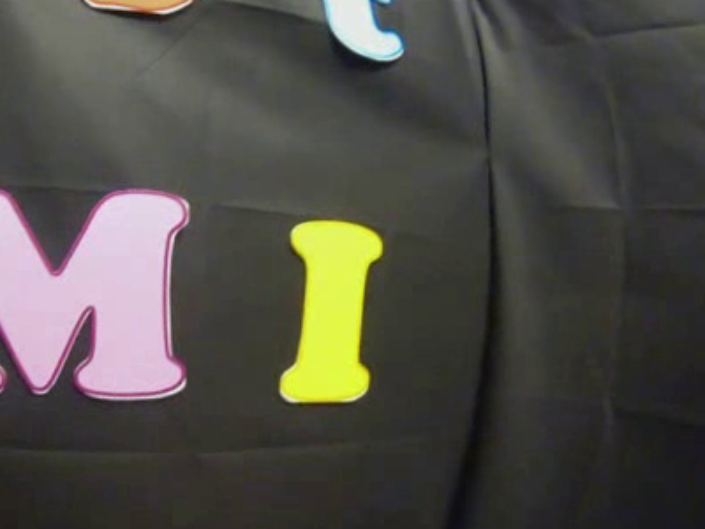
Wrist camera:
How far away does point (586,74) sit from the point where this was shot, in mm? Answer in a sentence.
It's roughly 1032 millimeters from the lens.
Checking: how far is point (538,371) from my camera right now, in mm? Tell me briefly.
Roughly 1008 millimeters from the viewpoint.
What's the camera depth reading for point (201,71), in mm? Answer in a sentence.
That's 836 millimeters.
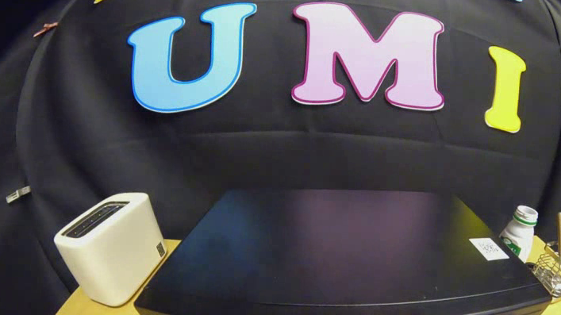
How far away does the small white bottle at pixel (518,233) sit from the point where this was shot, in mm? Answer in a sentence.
It's roughly 236 millimeters from the lens.
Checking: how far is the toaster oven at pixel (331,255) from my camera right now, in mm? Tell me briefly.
Roughly 180 millimeters from the viewpoint.
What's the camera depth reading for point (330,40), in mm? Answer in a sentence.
That's 541 millimeters.
